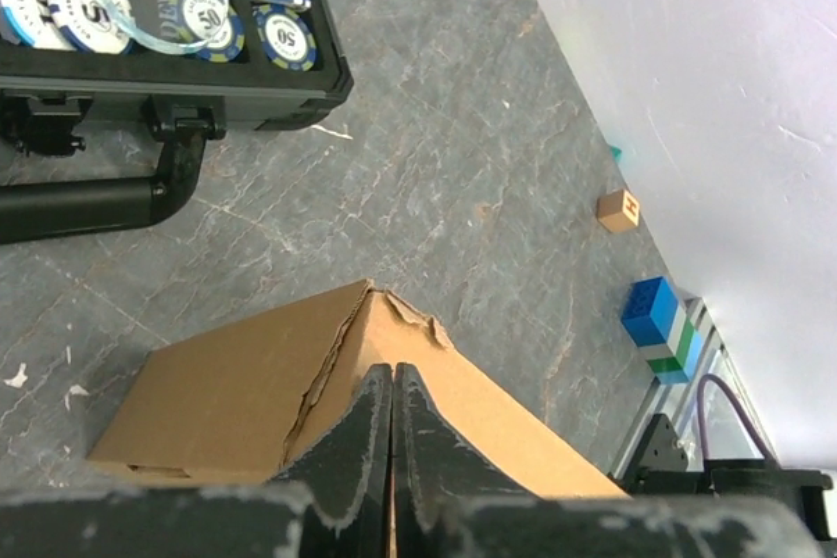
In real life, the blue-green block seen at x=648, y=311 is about 7.7 cm long.
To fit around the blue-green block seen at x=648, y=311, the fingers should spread 4.8 cm.
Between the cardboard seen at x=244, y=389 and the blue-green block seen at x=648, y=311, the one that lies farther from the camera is the blue-green block.
